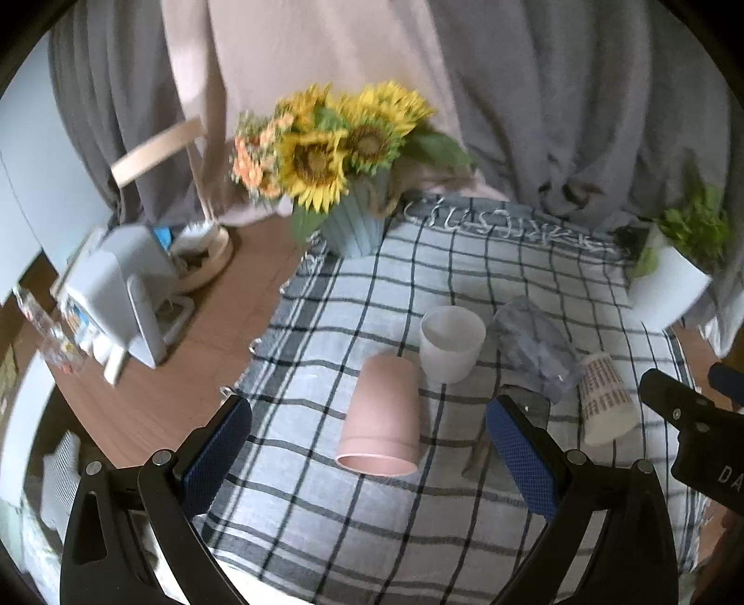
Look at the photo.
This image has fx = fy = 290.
### If the pink cup at (381, 420) were pulled directly toward the patterned paper cup at (604, 405), would it move to the right or left in the image?
A. right B. left
A

### In pixel coordinates with the origin at the top-left and y increasing downward, which has the larger y value: the patterned paper cup at (604, 405) or the sunflower vase?
A. the patterned paper cup B. the sunflower vase
A

### If the sunflower vase slid into the patterned paper cup at (604, 405), which way would the patterned paper cup at (604, 405) get knocked from the camera's view, right or left?
A. left B. right
B

### If this were one lens of a stereo pair, which would show the smaller disparity between left and right images: the pink cup at (381, 420) or the sunflower vase?
A. the sunflower vase B. the pink cup
A

### A gripper starting at the camera moves straight at a fixed speed. Which of the sunflower vase or the white cup at (451, 342) takes more time to reach?
A. the white cup B. the sunflower vase
B

